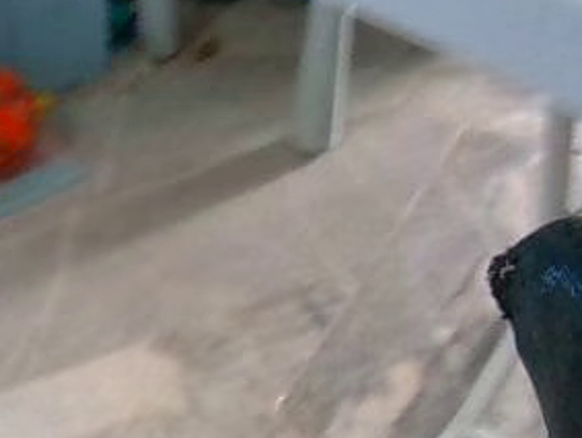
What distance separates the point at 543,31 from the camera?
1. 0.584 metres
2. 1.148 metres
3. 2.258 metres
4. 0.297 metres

4.

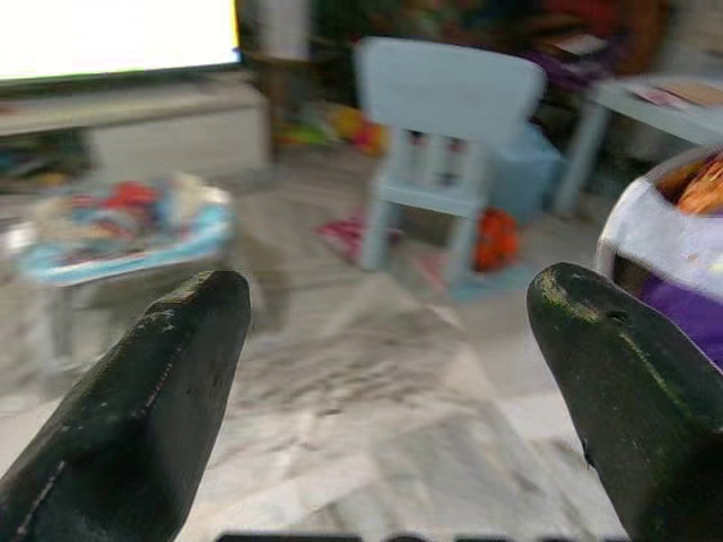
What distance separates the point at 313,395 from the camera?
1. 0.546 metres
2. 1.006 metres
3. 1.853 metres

2.

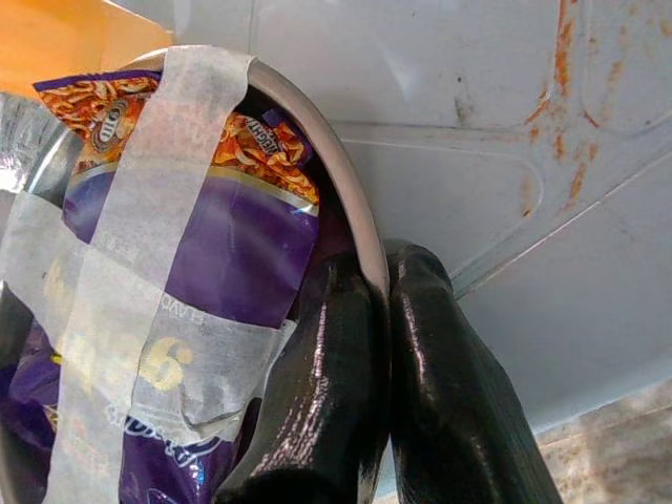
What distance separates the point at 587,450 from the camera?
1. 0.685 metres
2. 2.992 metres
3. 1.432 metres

1.

